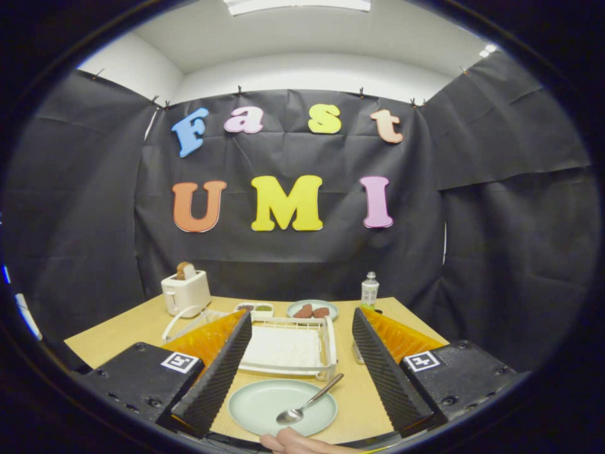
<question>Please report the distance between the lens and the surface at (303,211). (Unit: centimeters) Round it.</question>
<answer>99</answer>
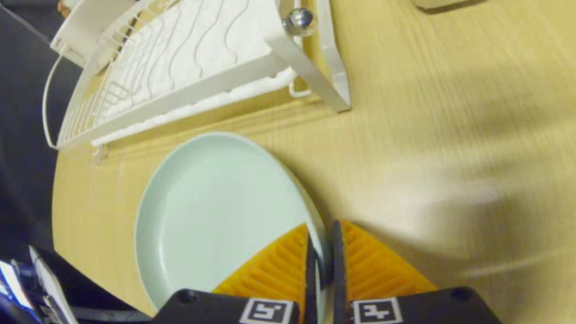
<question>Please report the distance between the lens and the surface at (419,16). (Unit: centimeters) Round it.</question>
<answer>17</answer>
